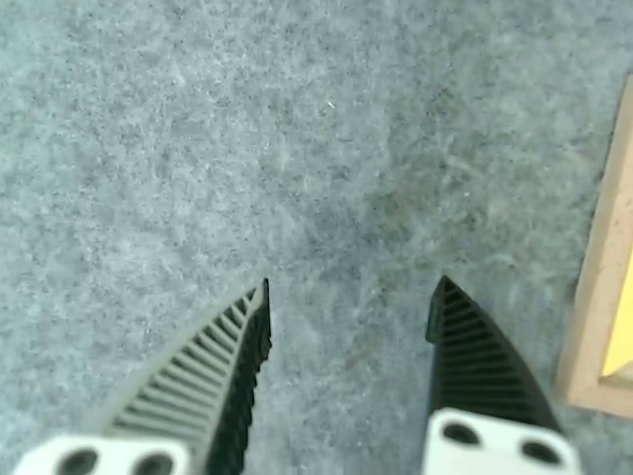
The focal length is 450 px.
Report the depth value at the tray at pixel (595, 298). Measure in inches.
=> 5.8 inches
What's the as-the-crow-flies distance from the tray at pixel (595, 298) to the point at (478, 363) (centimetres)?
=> 8.1 centimetres
